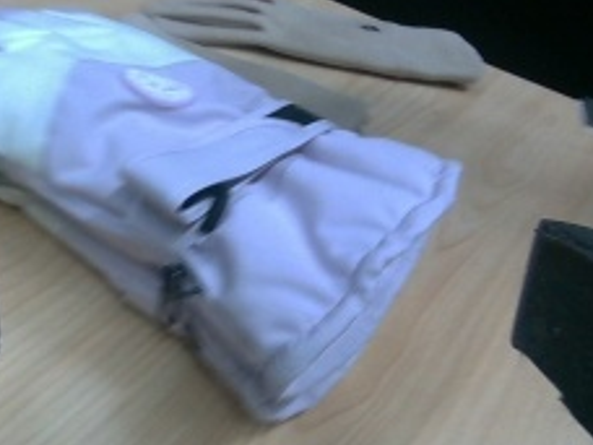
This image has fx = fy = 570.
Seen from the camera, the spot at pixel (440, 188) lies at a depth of 19.8 cm.
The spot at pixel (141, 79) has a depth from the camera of 20.2 cm.
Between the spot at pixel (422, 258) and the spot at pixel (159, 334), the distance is 13.4 cm.
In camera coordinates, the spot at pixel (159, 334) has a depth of 21.2 cm.
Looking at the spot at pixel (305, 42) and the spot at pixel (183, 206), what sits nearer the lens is the spot at pixel (183, 206).
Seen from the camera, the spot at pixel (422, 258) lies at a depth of 28.2 cm.
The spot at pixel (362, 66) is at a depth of 41.5 cm.
